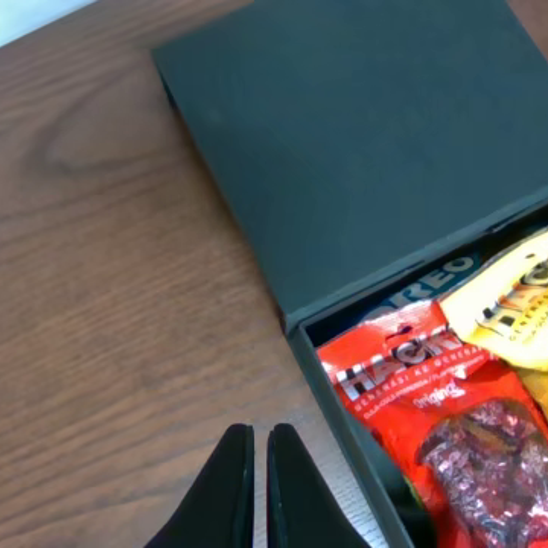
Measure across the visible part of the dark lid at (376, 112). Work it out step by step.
Real span: about 19.8 cm
Endpoints: (222, 191), (528, 35)
Span in the image = sqrt((528 - 222)^2 + (191 - 35)^2) = 343 px
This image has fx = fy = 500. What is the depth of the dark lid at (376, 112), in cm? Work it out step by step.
Distance from the camera = focal length * real span / span in the image = 500 * 19.8 / 343 = 28.9 cm
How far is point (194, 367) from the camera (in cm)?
33.2
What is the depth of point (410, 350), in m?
0.287
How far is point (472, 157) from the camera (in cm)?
26.8
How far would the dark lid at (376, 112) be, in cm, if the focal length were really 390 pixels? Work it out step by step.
Distance from the camera = focal length * real span / span in the image = 390 * 19.8 / 343 = 22.5 cm
